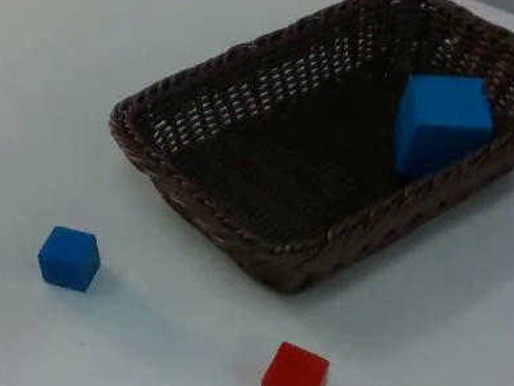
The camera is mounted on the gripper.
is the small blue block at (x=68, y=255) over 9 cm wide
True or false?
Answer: False
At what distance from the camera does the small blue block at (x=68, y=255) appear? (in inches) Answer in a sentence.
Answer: The small blue block at (x=68, y=255) is at a depth of 19.7 in.
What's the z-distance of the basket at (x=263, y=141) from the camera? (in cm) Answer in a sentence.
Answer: The basket at (x=263, y=141) lies at roughly 59.3 cm from the camera.
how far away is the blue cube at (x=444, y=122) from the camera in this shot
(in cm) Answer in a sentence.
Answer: The distance between the lens and the blue cube at (x=444, y=122) is 51.9 cm.
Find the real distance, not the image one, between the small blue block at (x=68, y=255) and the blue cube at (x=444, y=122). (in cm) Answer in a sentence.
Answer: The 3D distance between the small blue block at (x=68, y=255) and the blue cube at (x=444, y=122) comes to 25.7 cm.
